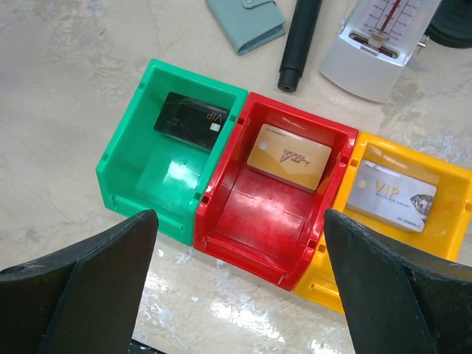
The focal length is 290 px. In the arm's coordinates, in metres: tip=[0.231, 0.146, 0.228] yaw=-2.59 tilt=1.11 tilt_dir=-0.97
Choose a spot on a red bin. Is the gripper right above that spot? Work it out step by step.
Red bin: at (258, 223)
Where the gripper would land: (261, 236)
Gap right in the picture ~ -0.002 m
Gap up in the picture ~ 0.015 m
Picture right, in the arm's axes = (cos(yaw), sin(yaw)) = (cos(-2.59), sin(-2.59)) = (-0.852, -0.524)
Picture up, in the arm's axes = (-sin(yaw), cos(yaw)) = (0.524, -0.852)
Move = gap right * picture right + gap up * picture up = -0.002 * (-0.852, -0.524) + 0.015 * (0.524, -0.852) = (0.010, -0.012) m
Target = tip + move = (0.231, 0.146) + (0.010, -0.012) = (0.241, 0.134) m
Distance to move = sqrt(0.010**2 + (-0.012)**2) = 0.016 m
Lined up (within 0.02 m)? 0.016 < 0.02, so yes
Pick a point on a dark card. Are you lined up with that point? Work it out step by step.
Dark card: at (189, 119)
Where the gripper would land: (261, 236)
Gap right in the picture ~ -0.084 m
Gap up in the picture ~ 0.140 m
Picture right, in the arm's axes = (cos(yaw), sin(yaw)) = (cos(-2.59), sin(-2.59)) = (-0.852, -0.524)
Picture up, in the arm's axes = (-sin(yaw), cos(yaw)) = (0.524, -0.852)
Move = gap right * picture right + gap up * picture up = -0.084 * (-0.852, -0.524) + 0.140 * (0.524, -0.852) = (0.145, -0.075) m
Target = tip + move = (0.231, 0.146) + (0.145, -0.075) = (0.376, 0.071) m
Distance to move = sqrt(0.145**2 + (-0.075)**2) = 0.163 m
Lined up (within 0.02 m)? 0.163 >= 0.02, so no
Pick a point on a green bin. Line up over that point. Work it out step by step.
Green bin: at (148, 169)
Where the gripper would land: (261, 236)
Gap right in the picture ~ -0.147 m
Gap up in the picture ~ 0.087 m
Picture right, in the arm's axes = (cos(yaw), sin(yaw)) = (cos(-2.59), sin(-2.59)) = (-0.852, -0.524)
Picture up, in the arm's axes = (-sin(yaw), cos(yaw)) = (0.524, -0.852)
Move = gap right * picture right + gap up * picture up = -0.147 * (-0.852, -0.524) + 0.087 * (0.524, -0.852) = (0.171, 0.003) m
Target = tip + move = (0.231, 0.146) + (0.171, 0.003) = (0.402, 0.149) m
Distance to move = sqrt(0.171**2 + 0.003**2) = 0.171 m
Already lined up (within 0.02 m)? 0.171 >= 0.02, so no
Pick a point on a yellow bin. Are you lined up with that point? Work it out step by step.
Yellow bin: at (441, 237)
Where the gripper would land: (261, 236)
Gap right in the picture ~ 0.180 m
Gap up in the picture ~ -0.006 m
Picture right, in the arm's axes = (cos(yaw), sin(yaw)) = (cos(-2.59), sin(-2.59)) = (-0.852, -0.524)
Picture up, in the arm's axes = (-sin(yaw), cos(yaw)) = (0.524, -0.852)
Move = gap right * picture right + gap up * picture up = 0.180 * (-0.852, -0.524) + (-0.006) * (0.524, -0.852) = (-0.157, -0.089) m
Target = tip + move = (0.231, 0.146) + (-0.157, -0.089) = (0.074, 0.057) m
Distance to move = sqrt((-0.157)**2 + (-0.089)**2) = 0.180 m
Lined up (within 0.02 m)? 0.180 >= 0.02, so no
